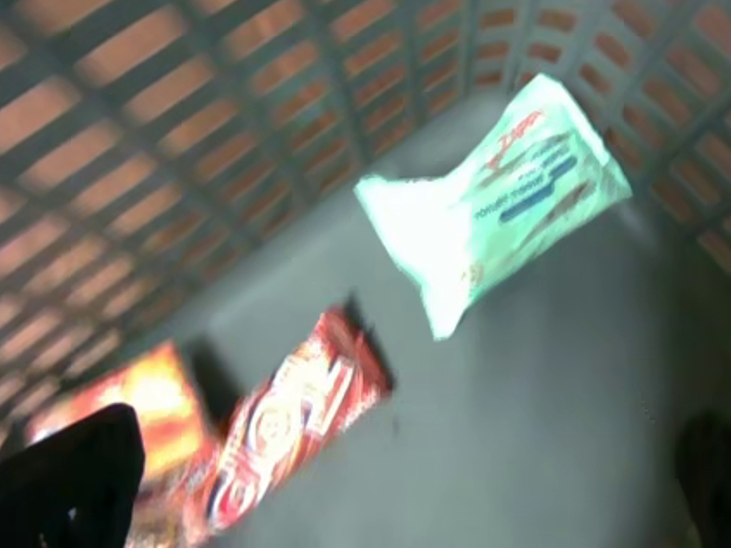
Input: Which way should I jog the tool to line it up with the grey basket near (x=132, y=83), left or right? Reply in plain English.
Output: Looks like left.
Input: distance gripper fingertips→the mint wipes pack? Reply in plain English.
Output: 17.7 cm away.
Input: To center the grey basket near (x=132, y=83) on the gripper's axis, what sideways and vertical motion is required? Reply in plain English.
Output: Shift 7.0 cm left and 4.5 cm up.
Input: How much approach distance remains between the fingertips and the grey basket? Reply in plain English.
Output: Looks like 7.5 cm.
